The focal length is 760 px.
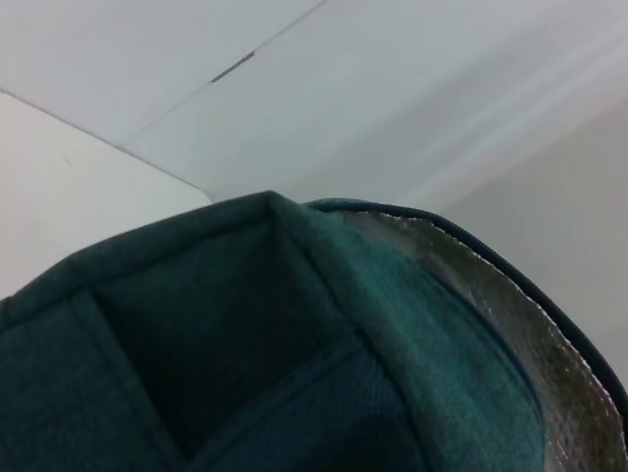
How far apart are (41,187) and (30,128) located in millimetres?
59

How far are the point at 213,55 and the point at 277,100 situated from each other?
13.9cm

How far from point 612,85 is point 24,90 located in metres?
1.190

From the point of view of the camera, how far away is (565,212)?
1.664 m

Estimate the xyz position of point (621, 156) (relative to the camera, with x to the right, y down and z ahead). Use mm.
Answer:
(648, -169, 1652)

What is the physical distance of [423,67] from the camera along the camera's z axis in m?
0.835

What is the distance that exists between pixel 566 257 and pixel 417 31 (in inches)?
41.20

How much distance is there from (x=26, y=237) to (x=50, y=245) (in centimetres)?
2.1

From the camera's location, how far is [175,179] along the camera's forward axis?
0.772 metres

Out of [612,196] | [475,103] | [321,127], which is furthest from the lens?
[612,196]

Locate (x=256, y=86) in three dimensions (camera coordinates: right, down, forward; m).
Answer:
(-0.051, -0.132, 0.670)

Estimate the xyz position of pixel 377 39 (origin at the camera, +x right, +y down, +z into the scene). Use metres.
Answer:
(0.058, -0.182, 0.709)

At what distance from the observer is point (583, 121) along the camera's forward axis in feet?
5.303

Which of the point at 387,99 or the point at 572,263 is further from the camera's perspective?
the point at 572,263

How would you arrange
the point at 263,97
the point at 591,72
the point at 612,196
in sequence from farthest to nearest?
the point at 612,196, the point at 591,72, the point at 263,97

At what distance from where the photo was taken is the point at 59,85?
0.524 meters

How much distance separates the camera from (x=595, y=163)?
1659 mm

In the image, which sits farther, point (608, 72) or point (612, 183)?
point (612, 183)

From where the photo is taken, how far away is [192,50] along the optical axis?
56.5 cm

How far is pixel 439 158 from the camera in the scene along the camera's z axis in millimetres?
1247

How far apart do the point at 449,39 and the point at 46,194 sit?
47.8cm

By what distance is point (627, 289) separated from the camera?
64.52 inches

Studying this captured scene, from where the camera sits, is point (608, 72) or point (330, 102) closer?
point (330, 102)
